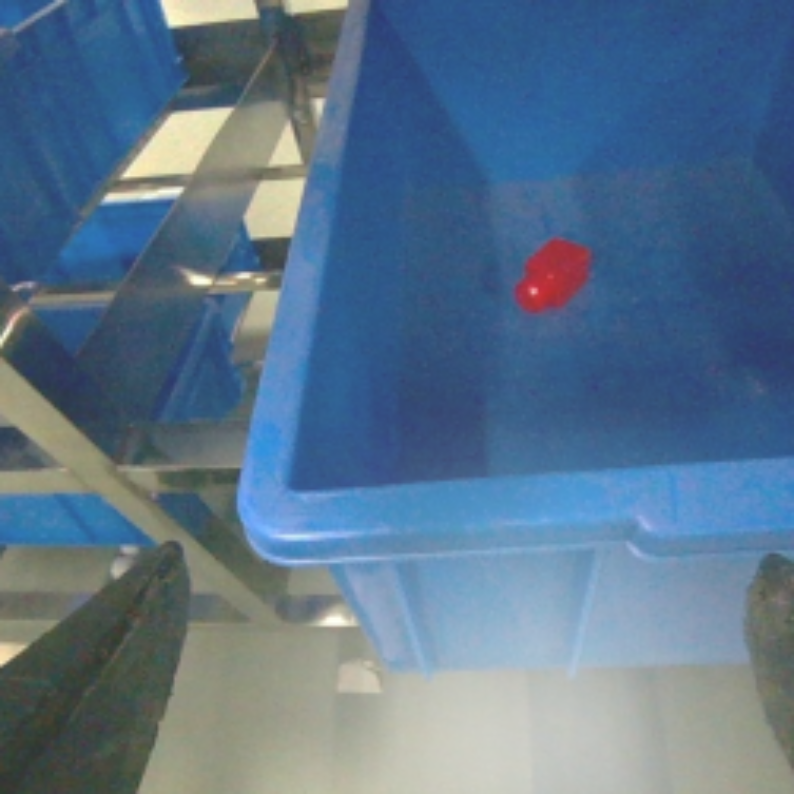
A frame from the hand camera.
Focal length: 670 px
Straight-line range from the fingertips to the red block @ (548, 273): 42.3 centimetres.
